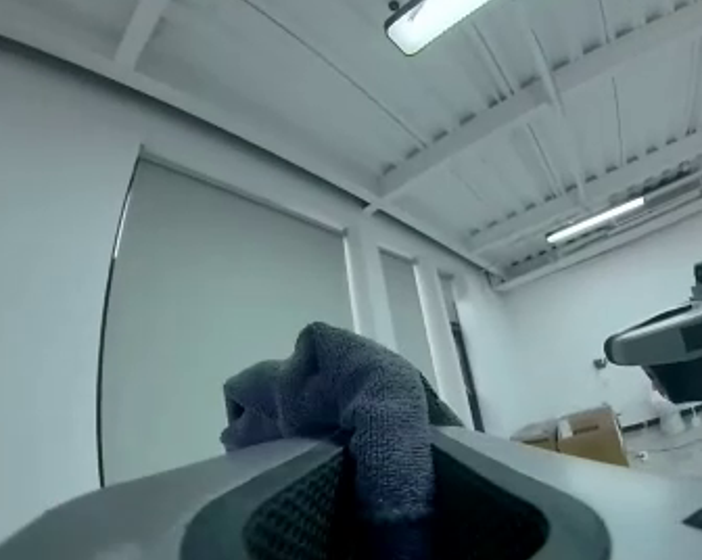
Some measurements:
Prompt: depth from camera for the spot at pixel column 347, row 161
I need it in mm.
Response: 2210 mm

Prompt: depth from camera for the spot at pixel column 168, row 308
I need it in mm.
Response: 1359 mm

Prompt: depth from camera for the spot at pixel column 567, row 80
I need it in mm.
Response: 1482 mm

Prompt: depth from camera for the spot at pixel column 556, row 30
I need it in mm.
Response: 1276 mm

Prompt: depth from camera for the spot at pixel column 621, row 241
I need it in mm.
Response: 3181 mm

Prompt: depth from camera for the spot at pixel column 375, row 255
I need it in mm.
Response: 2411 mm

